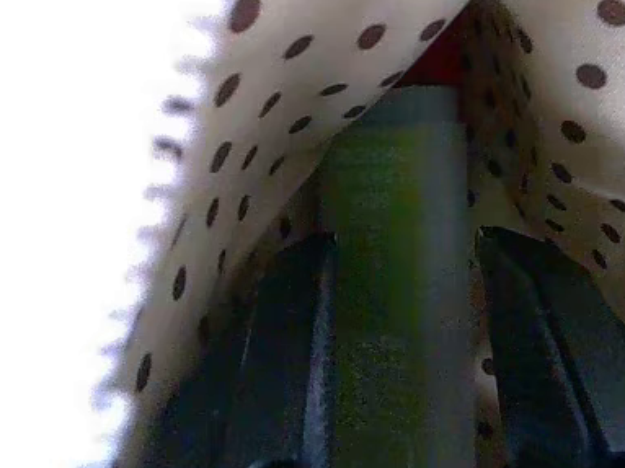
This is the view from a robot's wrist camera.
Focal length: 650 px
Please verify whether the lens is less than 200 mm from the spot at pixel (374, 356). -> yep
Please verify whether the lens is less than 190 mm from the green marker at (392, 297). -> yep
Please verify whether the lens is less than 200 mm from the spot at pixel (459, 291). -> yep
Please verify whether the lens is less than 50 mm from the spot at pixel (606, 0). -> nope
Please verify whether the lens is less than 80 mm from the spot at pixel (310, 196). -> nope
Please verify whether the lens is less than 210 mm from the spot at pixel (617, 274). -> yep
